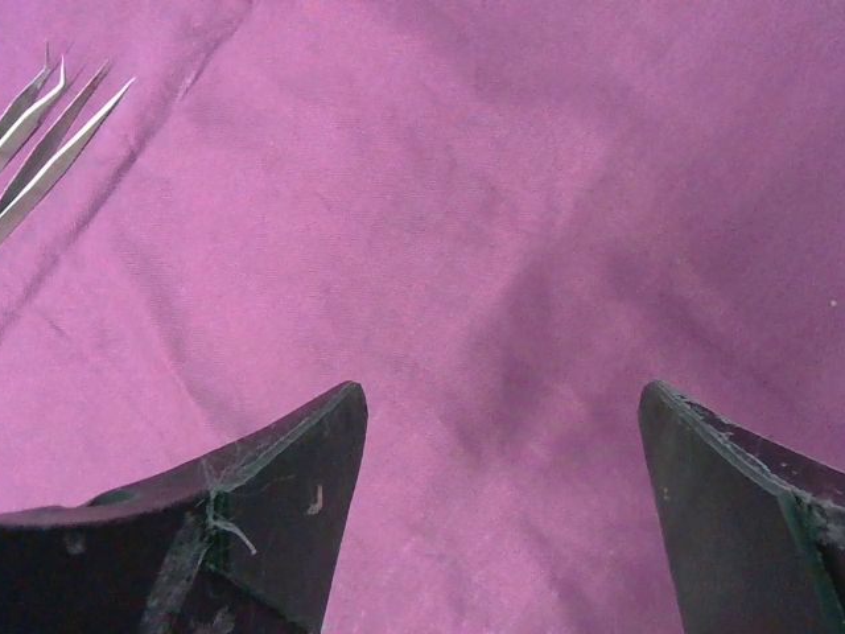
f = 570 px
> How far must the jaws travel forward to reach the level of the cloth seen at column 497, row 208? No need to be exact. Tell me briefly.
About 0.10 m along the axis.
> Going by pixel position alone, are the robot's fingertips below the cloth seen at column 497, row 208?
Yep.
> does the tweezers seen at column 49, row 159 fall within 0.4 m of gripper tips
Yep.
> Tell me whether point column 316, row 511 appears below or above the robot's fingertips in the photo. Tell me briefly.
Point column 316, row 511 appears below the robot's fingertips in the photo.
